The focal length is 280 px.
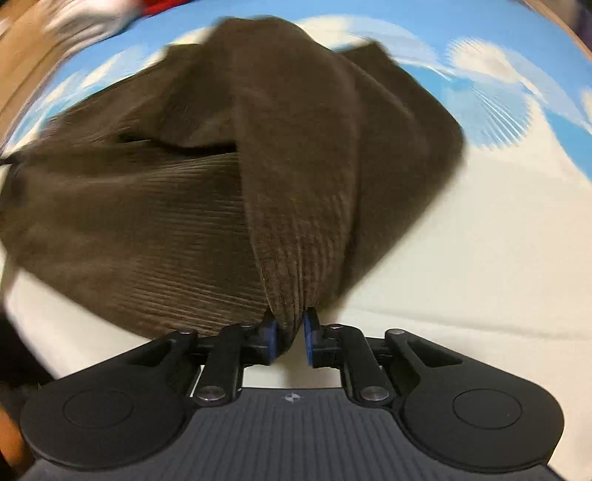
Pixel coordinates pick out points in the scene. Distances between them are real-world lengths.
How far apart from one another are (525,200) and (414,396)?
293 millimetres

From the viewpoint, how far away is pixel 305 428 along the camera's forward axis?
0.154 feet

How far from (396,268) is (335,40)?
37.8 cm

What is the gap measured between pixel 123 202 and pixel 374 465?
26.7 centimetres

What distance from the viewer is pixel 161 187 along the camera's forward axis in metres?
0.215

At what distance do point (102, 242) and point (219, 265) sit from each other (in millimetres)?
137

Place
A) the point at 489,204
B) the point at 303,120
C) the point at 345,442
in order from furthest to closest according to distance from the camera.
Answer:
the point at 489,204
the point at 303,120
the point at 345,442

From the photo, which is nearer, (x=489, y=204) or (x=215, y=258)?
(x=215, y=258)

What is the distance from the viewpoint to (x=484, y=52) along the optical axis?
1.016 ft

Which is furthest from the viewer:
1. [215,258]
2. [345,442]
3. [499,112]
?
[499,112]

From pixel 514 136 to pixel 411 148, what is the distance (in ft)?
0.660

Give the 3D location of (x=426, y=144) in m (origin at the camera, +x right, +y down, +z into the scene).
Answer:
(0.111, -0.088, 0.204)

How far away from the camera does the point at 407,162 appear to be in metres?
0.198

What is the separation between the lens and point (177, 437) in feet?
0.135

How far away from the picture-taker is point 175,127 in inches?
9.52

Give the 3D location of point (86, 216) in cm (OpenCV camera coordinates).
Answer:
(-22.0, -3.4, 23.0)

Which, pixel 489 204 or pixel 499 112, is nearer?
pixel 489 204

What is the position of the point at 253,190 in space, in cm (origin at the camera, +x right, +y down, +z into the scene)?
(-2.4, -3.3, 15.7)

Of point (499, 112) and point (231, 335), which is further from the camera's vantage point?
point (499, 112)

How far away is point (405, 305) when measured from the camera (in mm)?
215

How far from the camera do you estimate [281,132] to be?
16.9 centimetres

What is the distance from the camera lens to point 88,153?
255mm

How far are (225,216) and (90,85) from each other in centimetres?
69.3
